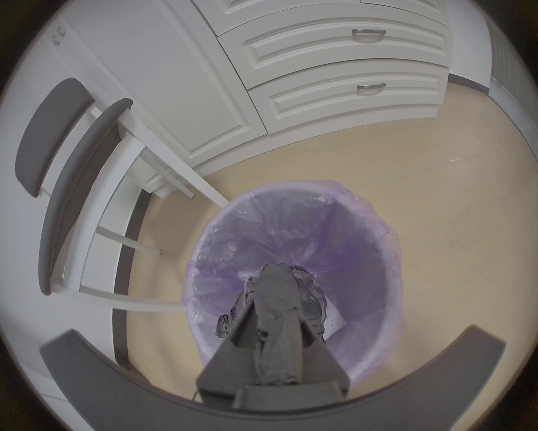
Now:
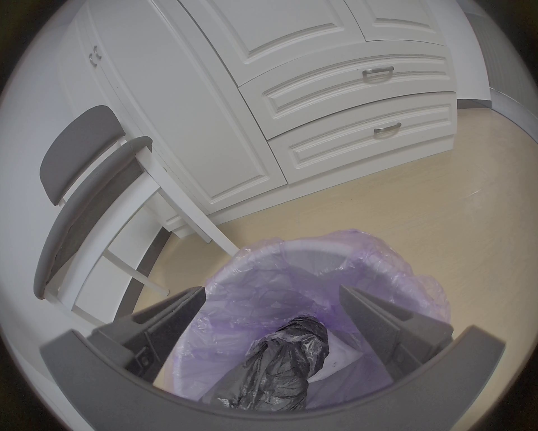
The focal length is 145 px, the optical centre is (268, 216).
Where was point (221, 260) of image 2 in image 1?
[207, 213]
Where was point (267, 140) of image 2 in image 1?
[247, 89]
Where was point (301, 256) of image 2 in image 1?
[282, 195]
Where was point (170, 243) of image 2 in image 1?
[152, 205]
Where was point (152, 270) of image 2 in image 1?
[140, 233]
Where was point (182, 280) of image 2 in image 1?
[172, 237]
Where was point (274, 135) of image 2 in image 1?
[254, 85]
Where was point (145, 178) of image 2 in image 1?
[129, 140]
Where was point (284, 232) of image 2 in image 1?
[265, 181]
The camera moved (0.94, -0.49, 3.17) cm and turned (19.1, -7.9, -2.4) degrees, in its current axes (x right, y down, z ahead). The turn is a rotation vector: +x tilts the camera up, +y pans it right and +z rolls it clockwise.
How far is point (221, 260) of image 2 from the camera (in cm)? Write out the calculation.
Match in image 1: (207, 213)
Lens distortion: small
With the camera's turn undone = (207, 213) rotated by (-19.1, 7.9, 2.4) degrees = (226, 260)
Shift in x = 226 - 221 = 5 px, too small to triangulate
Estimated depth ≈ 54.6 cm
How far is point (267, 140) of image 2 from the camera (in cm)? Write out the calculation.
Match in image 1: (247, 89)
Lens distortion: too large to triangulate
Estimated depth ≈ 43.5 cm
